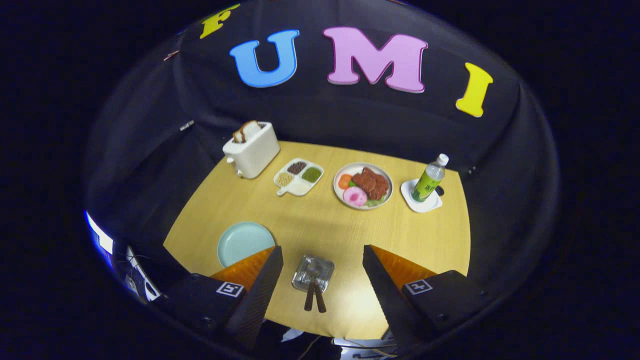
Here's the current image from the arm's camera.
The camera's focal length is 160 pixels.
Where along the depth axis is the spot at <256, 108>, counting from the camera in cm?
roughly 67.5cm
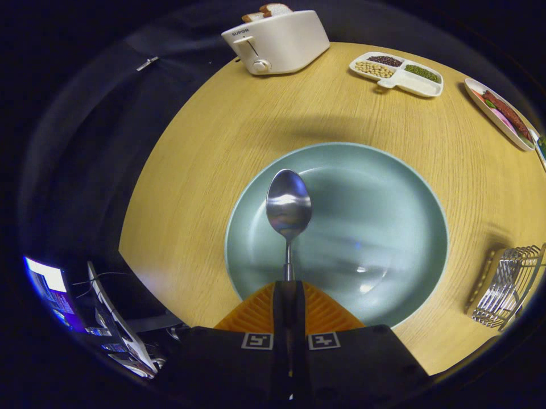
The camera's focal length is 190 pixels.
Where along the depth axis is the spot at <210, 154>, counting from the camera in cm?
roughly 30.1cm
